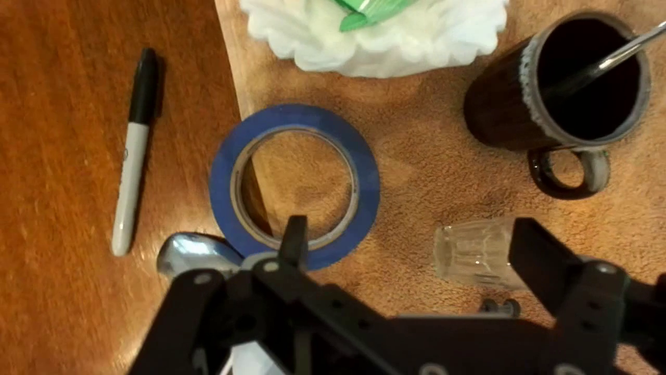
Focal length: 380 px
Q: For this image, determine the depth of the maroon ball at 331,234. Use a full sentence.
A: I don't see a maroon ball.
Q: Locate a mug with one point.
A: 515,114
Q: Locate the tabletop and estimate the distance from the camera (centimeters).
A: 58,208, 24.5 centimetres
Q: What's the depth to the surface at 223,242? Use a full sentence.
A: Looking through the camera, the surface at 223,242 is about 26.0 centimetres away.
Q: Give the pixel coordinates of a marker.
A: 134,157
Q: Give the pixel coordinates of the cloth.
A: 411,136
Q: how far is the surface at 282,56 from the surface at 12,70 in real life
Use a full sentence.
A: From the surface at 12,70 to the surface at 282,56 it is 17.7 centimetres.
